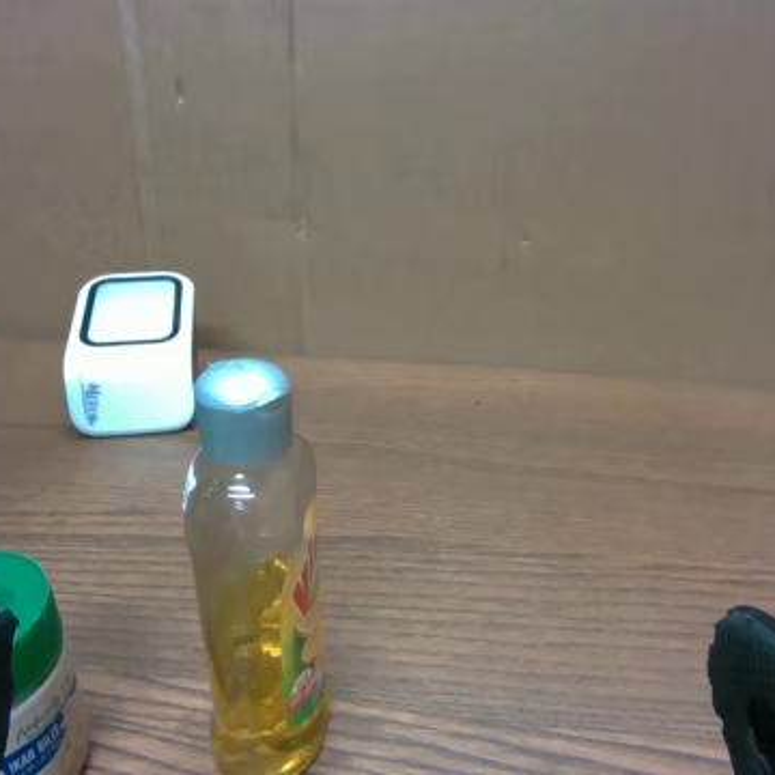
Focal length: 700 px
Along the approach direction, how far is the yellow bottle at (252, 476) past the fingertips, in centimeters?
12.0
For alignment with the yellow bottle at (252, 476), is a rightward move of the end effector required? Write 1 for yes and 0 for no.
0
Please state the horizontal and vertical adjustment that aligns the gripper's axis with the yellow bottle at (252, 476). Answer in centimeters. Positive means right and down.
(-4.1, 4.9)
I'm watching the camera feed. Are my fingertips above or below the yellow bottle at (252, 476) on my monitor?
below
